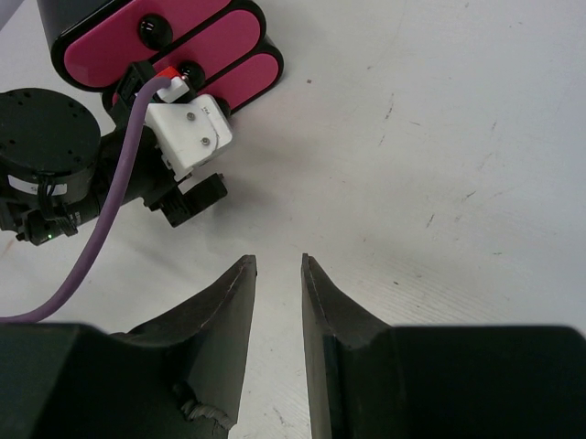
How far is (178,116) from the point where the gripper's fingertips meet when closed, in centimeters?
15.9

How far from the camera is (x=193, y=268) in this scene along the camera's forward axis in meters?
0.403

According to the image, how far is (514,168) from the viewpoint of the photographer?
0.335 meters

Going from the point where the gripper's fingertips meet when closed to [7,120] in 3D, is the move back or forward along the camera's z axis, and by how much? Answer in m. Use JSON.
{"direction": "forward", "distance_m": 0.051}

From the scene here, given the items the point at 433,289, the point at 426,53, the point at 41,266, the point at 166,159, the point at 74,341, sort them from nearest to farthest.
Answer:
the point at 74,341, the point at 166,159, the point at 433,289, the point at 426,53, the point at 41,266

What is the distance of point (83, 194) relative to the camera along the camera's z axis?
0.801ft

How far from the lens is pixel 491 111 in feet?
1.183

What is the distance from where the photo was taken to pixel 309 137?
0.415 m

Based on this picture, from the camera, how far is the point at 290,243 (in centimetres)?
37.8

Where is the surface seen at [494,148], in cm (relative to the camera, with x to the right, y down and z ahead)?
(19.7, -7.5, 34.7)

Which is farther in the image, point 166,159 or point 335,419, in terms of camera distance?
point 166,159

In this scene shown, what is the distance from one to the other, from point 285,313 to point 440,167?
21.2cm

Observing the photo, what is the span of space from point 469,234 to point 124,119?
1.110 feet

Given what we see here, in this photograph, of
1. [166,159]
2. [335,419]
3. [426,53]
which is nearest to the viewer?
[335,419]

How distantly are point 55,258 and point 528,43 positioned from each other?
2.030 ft

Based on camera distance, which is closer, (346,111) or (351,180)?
(351,180)

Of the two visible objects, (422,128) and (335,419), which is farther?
(422,128)

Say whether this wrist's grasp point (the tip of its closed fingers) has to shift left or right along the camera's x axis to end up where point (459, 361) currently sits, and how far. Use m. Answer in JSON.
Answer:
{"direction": "right", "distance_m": 0.021}

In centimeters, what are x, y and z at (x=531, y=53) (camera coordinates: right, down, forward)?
(24.8, -17.8, 36.8)

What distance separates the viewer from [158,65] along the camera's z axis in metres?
0.356

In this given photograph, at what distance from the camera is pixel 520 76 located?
364 mm

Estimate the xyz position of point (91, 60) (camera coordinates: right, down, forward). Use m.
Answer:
(-0.187, -0.152, 0.327)

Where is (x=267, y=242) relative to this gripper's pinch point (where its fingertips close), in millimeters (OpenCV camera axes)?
(-21, 3, 237)

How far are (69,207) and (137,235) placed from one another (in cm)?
18.8

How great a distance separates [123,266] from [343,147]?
29.8 centimetres

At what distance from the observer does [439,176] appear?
1.161 ft

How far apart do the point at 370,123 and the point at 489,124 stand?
0.391 feet
